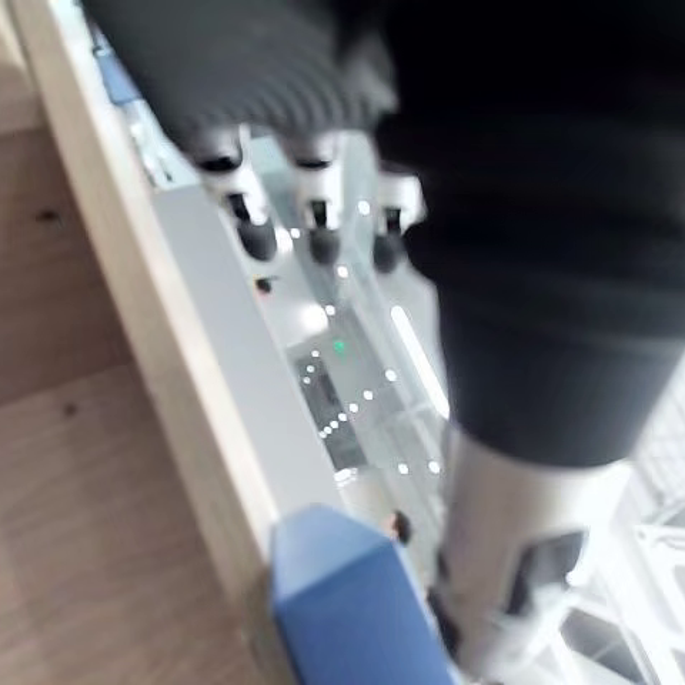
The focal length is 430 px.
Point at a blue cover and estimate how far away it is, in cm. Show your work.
Position in the image: (351, 614)
Endpoints: (283, 634), (414, 582)
Apparent span = sqrt((414 - 283)^2 + (634 - 582)^2) = 141 px
Real span ≈ 3.3 cm
Distance = focal length * real span / apparent span = 430 * 3.3 / 141 = 10.1 cm
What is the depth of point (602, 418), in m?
0.07
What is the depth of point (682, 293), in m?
0.06
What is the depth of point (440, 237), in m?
0.07
